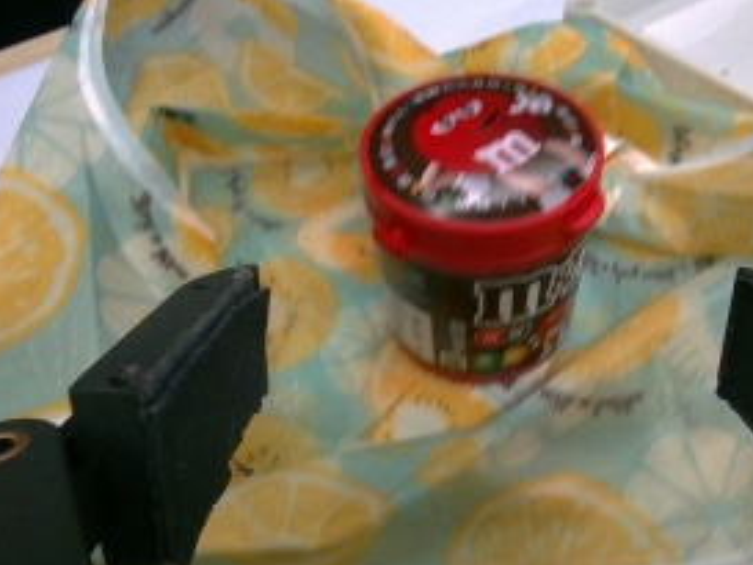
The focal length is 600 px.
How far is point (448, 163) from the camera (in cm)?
15.0
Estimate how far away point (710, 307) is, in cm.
15.4
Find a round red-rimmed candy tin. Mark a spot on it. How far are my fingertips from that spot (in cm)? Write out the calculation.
Where the fingertips would meet: at (492, 302), depth: about 11.4 cm
Round red-rimmed candy tin: at (484, 144), depth: about 15.4 cm
Forward = object depth - fingertip depth = 15.4 - 11.4 = 4.0 cm
Right of the fingertips: about 0.1 cm
Down from the fingertips: about -3.8 cm
Total distance = sqrt(forward^2 + right^2 + down^2) = sqrt(4.0^2 + 0.1^2 + (-3.8)^2) = 5.5 cm
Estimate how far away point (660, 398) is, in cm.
15.1
